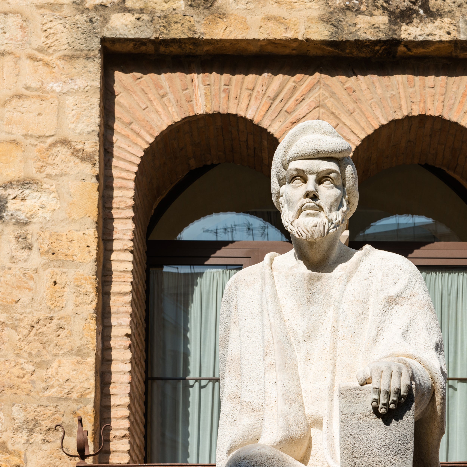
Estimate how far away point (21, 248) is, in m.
7.051
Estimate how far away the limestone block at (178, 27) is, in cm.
747.7
